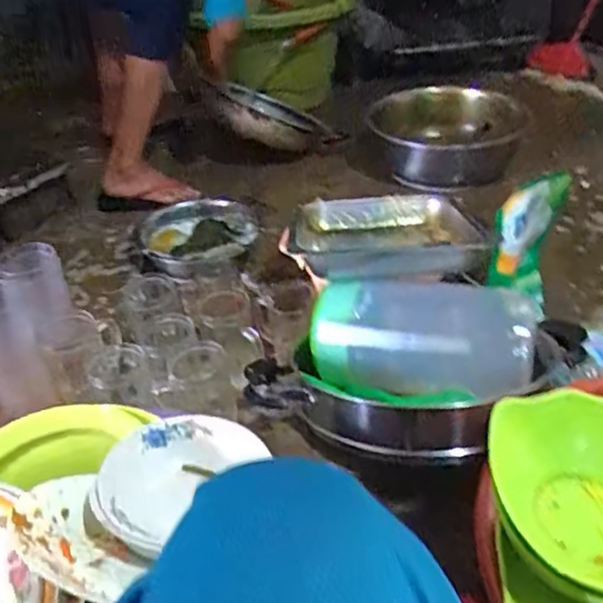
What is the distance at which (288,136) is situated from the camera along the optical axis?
144.0 centimetres

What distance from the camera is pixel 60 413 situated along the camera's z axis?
62.5 cm

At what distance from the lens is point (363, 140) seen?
4.841ft

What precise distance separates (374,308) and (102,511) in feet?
1.332

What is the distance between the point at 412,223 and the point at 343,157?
1.713ft

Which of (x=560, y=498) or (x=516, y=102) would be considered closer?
(x=560, y=498)

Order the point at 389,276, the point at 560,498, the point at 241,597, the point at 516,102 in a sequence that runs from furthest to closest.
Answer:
the point at 516,102
the point at 389,276
the point at 560,498
the point at 241,597

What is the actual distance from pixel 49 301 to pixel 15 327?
69mm

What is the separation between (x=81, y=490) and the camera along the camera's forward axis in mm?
594

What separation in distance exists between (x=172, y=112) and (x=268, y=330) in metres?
0.758

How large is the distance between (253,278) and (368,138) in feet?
1.805

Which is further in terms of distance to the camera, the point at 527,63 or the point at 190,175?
the point at 527,63

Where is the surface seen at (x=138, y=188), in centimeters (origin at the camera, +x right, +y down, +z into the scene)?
(-34.7, -24.1, 134.8)

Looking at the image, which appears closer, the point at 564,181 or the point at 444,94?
the point at 564,181

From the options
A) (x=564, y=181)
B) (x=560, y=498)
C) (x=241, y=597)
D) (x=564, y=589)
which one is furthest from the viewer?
(x=564, y=181)

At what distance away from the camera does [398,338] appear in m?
0.722

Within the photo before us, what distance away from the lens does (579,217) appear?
1268mm

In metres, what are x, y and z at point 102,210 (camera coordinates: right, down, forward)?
(-0.444, -0.204, 1.412)

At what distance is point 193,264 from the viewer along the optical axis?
1.104 m

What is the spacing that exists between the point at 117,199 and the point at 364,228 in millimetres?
631

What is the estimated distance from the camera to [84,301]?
1088mm

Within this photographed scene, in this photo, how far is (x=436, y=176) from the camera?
136.0 centimetres

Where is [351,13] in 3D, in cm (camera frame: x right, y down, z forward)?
(12.7, -73.5, 160.8)
